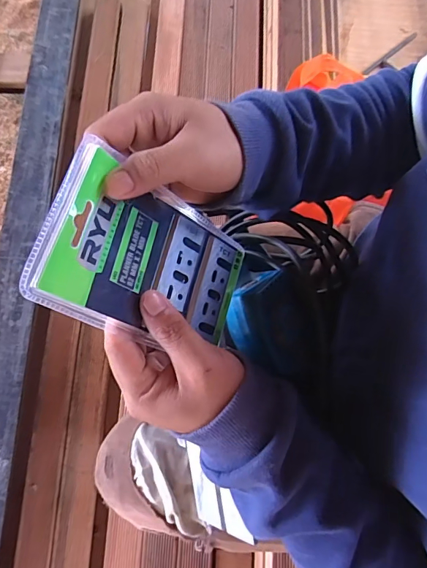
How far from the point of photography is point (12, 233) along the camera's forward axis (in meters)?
0.925

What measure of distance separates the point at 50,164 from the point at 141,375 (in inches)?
33.66

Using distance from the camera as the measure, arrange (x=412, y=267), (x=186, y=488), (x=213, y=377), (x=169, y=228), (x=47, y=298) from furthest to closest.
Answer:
(x=186, y=488) > (x=412, y=267) > (x=169, y=228) > (x=213, y=377) > (x=47, y=298)

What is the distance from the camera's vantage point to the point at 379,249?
0.377 meters

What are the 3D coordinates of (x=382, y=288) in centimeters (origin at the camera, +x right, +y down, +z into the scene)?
(14.8, 0.4, 36.5)

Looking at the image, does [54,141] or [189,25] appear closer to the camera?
[54,141]

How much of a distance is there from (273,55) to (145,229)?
3.076 ft

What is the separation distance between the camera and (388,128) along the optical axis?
347 mm

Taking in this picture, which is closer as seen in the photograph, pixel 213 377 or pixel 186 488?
pixel 213 377

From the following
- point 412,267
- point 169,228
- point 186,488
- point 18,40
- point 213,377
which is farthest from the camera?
point 18,40

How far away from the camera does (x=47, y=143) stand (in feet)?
3.268

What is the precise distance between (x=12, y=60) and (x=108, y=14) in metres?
0.300

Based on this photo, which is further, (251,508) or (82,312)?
(251,508)

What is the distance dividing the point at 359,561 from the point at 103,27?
1.312 metres

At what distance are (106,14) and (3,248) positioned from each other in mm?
735

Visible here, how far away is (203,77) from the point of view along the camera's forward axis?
1.107 meters

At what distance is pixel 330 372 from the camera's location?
1.349 ft

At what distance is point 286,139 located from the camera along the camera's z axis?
28.6 centimetres

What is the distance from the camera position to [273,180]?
303mm

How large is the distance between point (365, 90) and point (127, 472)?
0.423m

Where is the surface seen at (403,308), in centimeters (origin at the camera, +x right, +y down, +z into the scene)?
(15.0, 1.9, 32.9)

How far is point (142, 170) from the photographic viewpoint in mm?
239

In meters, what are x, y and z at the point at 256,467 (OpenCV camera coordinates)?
(0.028, 0.120, 0.270)
